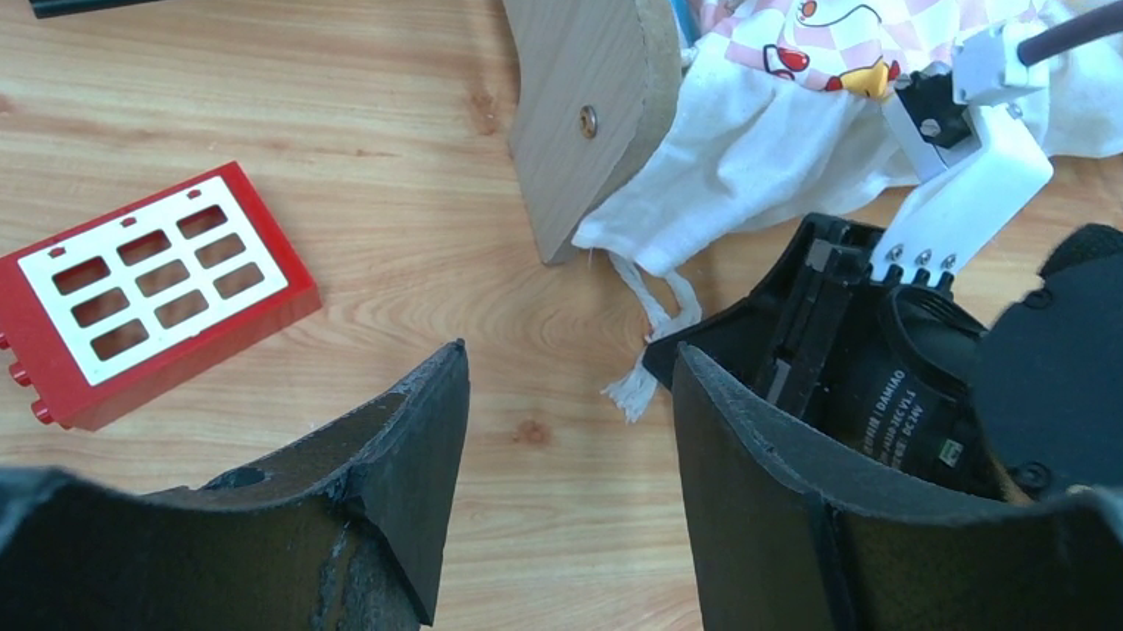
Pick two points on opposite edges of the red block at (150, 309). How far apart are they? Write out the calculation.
Physical size ≈ 6.9 cm
Opposite edges: (100, 217), (188, 378)
Size in pixels = √((188 − 100)² + (378 − 217)²) = 183 px
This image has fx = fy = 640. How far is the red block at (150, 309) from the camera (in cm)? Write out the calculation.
Distance from the camera = focal length × physical size ÷ size in pixels = 640 × 6.9 ÷ 183 = 24.1 cm
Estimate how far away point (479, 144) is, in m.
0.329
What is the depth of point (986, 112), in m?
0.196
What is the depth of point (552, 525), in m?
0.278
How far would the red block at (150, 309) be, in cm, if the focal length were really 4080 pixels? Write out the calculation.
Distance from the camera = focal length × physical size ÷ size in pixels = 4080 × 6.9 ÷ 183 = 153.8 cm
